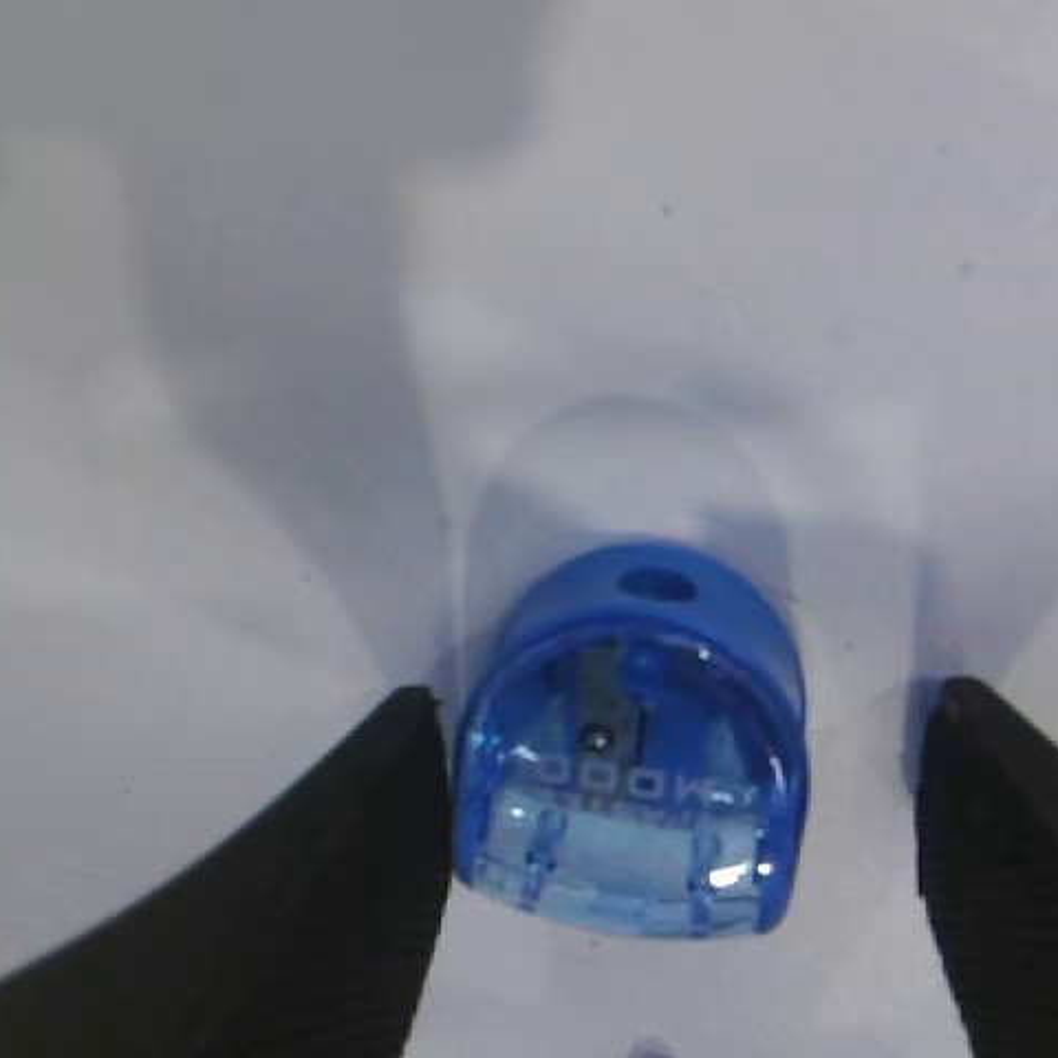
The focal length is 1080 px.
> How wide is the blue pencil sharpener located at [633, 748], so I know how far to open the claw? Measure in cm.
3.5 cm
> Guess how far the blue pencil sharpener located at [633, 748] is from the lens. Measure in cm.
10.5 cm
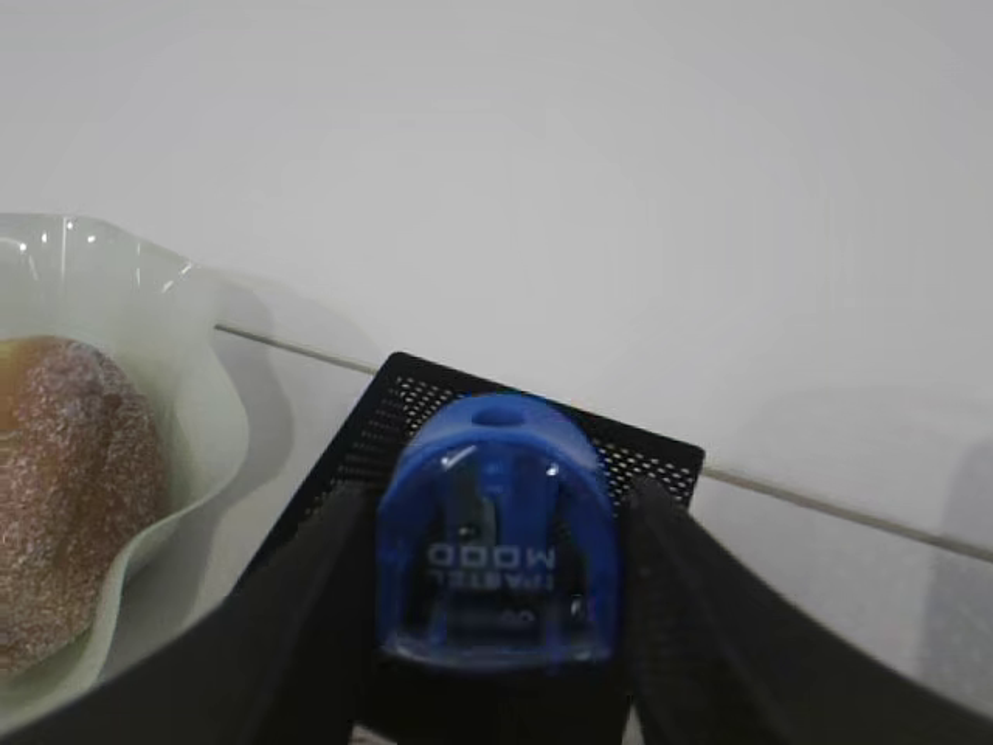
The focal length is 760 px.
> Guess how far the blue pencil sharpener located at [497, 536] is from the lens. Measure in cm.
10.5 cm
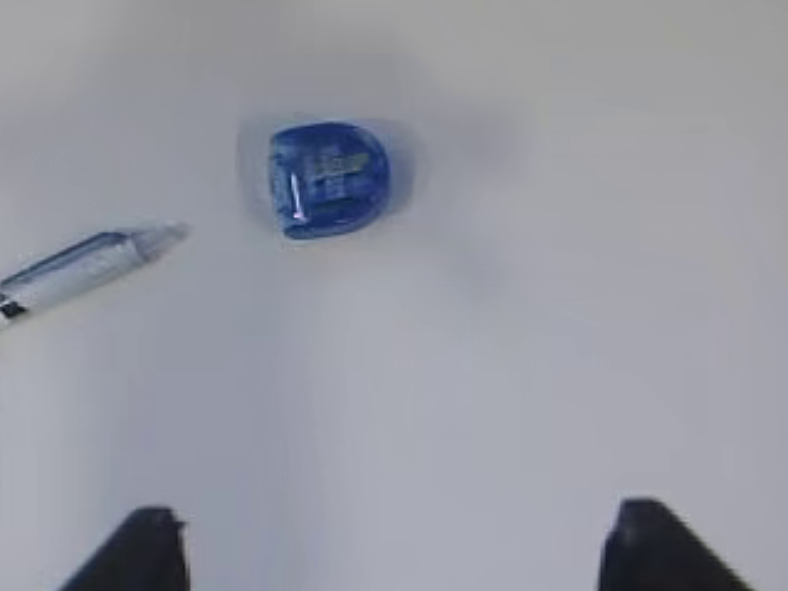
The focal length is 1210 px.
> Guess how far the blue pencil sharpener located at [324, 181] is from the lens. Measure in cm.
39.9 cm
